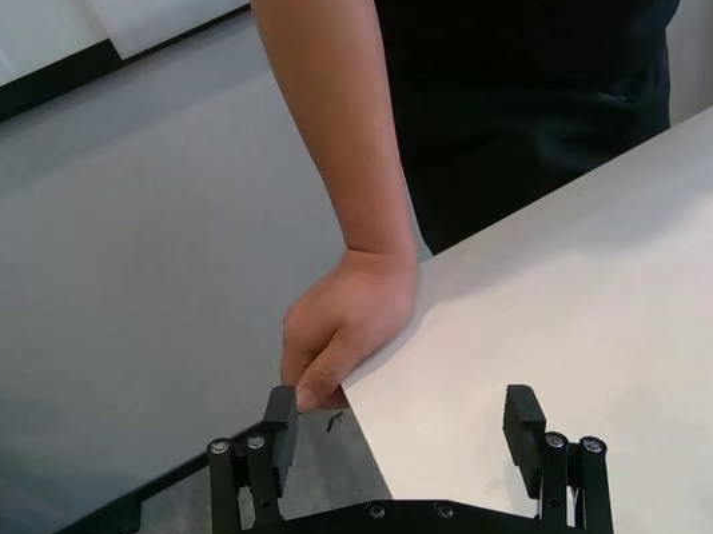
closest to lens, the point at (179,223) or the point at (494,313) = the point at (494,313)
estimated depth of the point at (32,180) = 42.6 in
more distant of the point at (228,170) / the point at (278,325) = the point at (278,325)
line length the point at (179,223) to the point at (278,325) = 14.7 in
d(the point at (228,170), the point at (626,510)) = 44.1 in
farther from camera (the point at (271,106) vs the point at (626,510)) = the point at (271,106)
